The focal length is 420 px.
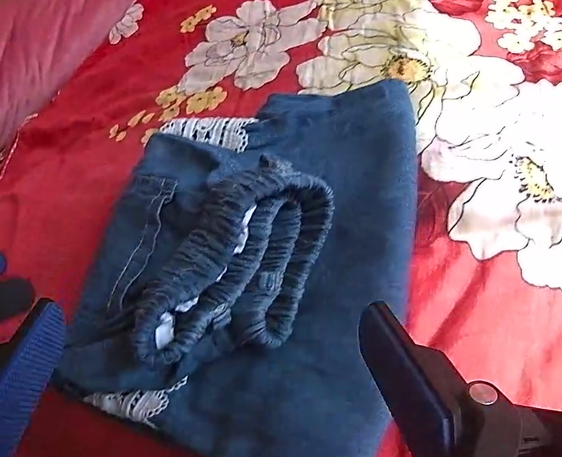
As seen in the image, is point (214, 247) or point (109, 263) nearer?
point (214, 247)

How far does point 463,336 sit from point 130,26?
0.702 meters

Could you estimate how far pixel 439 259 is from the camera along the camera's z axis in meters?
0.203

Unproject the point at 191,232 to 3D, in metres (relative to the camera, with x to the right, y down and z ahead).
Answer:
(-0.046, 0.002, 0.211)

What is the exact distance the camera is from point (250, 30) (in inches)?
15.90

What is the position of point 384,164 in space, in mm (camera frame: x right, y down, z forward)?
(58, -34, 227)

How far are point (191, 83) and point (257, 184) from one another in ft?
0.845

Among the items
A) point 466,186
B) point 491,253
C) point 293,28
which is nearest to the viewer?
point 491,253

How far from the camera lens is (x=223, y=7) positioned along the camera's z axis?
17.46 inches

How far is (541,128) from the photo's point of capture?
8.32 inches

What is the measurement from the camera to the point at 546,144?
0.671ft

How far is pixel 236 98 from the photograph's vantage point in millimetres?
349

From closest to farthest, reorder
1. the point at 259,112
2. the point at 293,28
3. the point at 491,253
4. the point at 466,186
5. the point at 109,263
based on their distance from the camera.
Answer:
1. the point at 491,253
2. the point at 466,186
3. the point at 109,263
4. the point at 259,112
5. the point at 293,28

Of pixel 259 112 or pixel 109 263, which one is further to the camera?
pixel 259 112

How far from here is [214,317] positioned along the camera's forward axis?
186 mm

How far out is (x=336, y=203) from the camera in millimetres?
231

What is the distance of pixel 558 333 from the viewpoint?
0.155 meters

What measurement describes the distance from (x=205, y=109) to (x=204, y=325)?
234 mm

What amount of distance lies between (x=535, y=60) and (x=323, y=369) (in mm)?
256

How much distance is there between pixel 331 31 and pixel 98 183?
26.3 cm

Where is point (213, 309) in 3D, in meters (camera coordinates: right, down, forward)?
(-0.030, 0.037, 0.186)

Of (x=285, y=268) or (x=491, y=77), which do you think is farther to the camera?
(x=491, y=77)

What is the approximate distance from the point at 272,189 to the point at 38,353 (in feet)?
0.432
